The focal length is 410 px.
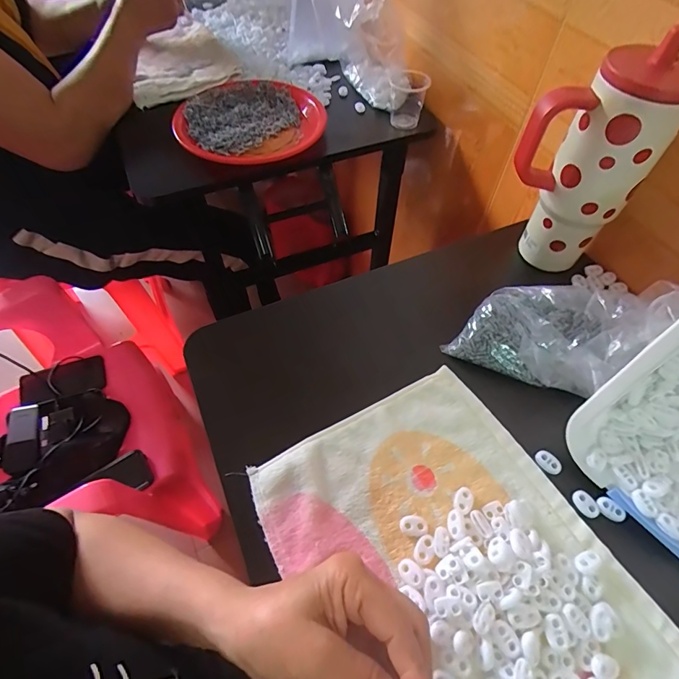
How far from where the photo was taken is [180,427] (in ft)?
2.951

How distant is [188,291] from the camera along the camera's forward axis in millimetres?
1455

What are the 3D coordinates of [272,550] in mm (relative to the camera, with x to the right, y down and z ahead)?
(-53, 168, 329)

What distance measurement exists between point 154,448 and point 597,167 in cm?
89.0

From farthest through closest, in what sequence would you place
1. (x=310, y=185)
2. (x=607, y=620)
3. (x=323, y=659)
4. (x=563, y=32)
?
1. (x=310, y=185)
2. (x=563, y=32)
3. (x=607, y=620)
4. (x=323, y=659)

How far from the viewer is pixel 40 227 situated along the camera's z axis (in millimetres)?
762

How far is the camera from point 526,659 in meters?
0.281

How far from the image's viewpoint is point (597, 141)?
0.379m

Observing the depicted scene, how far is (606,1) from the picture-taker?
42.6 cm

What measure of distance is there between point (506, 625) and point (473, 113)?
71.3 centimetres

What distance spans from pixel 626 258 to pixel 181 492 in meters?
0.851

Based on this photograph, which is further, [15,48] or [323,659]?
[15,48]

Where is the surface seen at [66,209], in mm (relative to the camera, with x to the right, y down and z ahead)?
(-484, -231, 733)

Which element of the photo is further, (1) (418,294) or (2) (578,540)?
(1) (418,294)

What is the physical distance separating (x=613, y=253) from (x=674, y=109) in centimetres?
19.5

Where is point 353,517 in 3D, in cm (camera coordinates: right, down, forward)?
(1.2, 14.7, 34.2)

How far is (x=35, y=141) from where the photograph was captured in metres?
0.713

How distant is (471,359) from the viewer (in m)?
0.425

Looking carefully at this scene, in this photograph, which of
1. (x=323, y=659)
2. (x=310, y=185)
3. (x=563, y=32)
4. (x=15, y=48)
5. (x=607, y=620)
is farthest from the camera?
(x=310, y=185)

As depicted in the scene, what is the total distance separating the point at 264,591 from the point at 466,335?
29.7cm

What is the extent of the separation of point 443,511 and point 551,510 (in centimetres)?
9.2

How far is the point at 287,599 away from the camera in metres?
0.239

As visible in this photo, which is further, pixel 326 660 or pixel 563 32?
pixel 563 32
